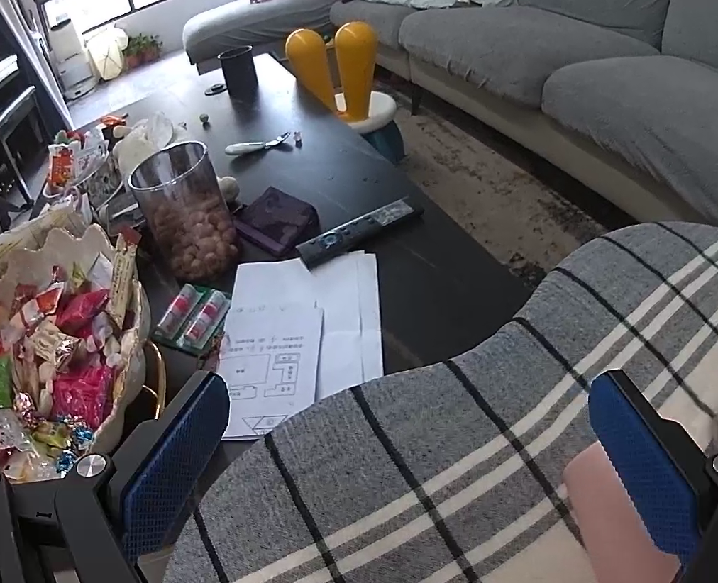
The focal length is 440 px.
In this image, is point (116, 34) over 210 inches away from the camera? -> No
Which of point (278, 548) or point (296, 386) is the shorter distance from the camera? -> Closer: point (278, 548)
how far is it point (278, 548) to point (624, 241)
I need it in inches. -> Approximately 13.6 inches.
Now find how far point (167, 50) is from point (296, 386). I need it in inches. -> Somewhere around 169.0 inches.
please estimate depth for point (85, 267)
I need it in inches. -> About 15.4 inches from the camera.
